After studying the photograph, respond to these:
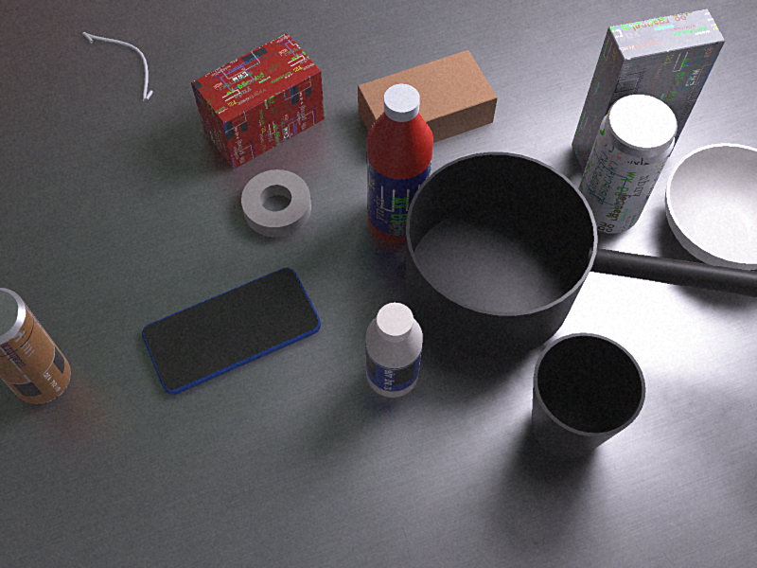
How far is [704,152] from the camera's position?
91.6cm

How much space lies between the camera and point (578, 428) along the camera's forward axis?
0.829m

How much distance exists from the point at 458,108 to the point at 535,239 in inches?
6.18

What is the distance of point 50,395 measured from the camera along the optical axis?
2.724ft

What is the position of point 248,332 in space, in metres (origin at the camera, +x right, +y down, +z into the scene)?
(-0.122, 0.046, 0.867)

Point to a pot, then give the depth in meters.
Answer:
(518, 255), 0.913 meters

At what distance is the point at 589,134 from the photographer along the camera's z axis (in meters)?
0.926

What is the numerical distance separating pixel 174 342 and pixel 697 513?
0.492 m

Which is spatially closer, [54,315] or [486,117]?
[54,315]

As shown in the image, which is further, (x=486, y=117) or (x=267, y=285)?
(x=486, y=117)

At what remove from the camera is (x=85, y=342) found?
87.1cm

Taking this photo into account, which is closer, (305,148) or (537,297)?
(537,297)

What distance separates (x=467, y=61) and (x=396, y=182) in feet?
0.733

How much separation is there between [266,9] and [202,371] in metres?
0.456

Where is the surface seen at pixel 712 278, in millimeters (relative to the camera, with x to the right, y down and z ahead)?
(282, -4, 780)

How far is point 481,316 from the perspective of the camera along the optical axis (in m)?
0.788

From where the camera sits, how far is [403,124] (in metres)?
0.782

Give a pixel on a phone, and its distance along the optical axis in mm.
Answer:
(230, 330), 868 mm

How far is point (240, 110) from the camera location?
902 millimetres
